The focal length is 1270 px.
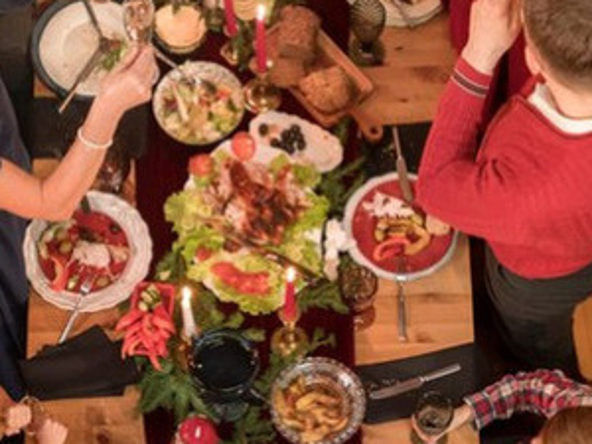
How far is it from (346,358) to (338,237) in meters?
0.27

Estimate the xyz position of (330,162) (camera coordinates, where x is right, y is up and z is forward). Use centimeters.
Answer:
(8, 14, 293)

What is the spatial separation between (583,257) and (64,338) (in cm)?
114

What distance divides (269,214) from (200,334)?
12.3 inches

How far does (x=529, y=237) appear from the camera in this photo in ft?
8.57

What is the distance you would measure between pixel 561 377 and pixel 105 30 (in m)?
1.36

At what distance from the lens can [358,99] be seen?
3.00m

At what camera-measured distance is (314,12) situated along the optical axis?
312cm

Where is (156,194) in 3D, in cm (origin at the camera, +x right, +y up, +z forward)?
(-32, 6, 295)

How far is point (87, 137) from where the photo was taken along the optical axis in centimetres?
267

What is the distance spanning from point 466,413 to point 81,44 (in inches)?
50.6

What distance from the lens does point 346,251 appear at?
9.39 feet

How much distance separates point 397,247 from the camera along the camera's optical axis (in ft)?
9.35

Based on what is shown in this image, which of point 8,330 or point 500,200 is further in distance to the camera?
point 8,330

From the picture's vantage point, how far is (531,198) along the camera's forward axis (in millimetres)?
2495

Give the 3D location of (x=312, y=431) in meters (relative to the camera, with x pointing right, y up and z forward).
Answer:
(0.04, -0.43, 2.67)

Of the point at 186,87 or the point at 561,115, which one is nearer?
the point at 561,115

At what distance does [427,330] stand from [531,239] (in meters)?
0.34

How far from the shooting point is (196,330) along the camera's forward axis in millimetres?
2762

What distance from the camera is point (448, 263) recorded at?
9.45 ft

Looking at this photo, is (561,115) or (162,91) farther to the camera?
(162,91)
